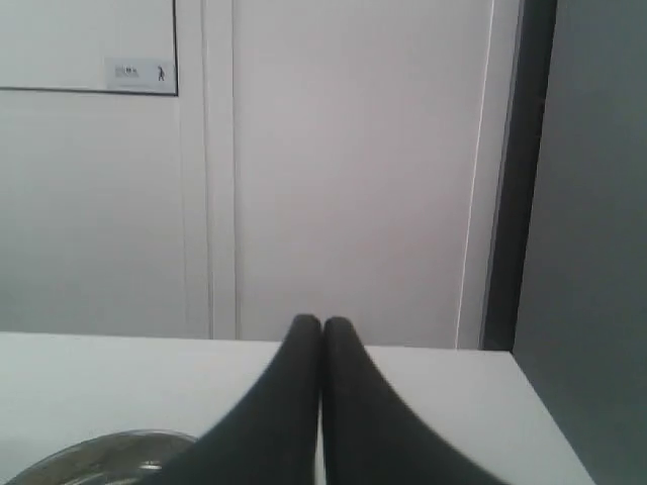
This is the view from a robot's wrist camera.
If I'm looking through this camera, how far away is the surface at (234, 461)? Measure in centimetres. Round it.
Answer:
The depth is 6 centimetres.
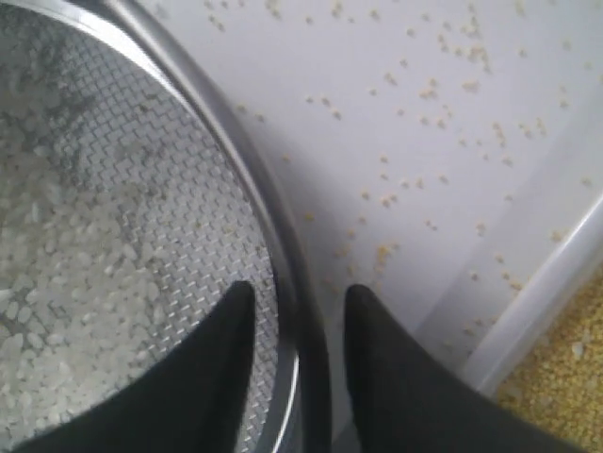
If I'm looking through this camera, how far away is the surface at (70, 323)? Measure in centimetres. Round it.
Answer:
The depth is 13 centimetres.
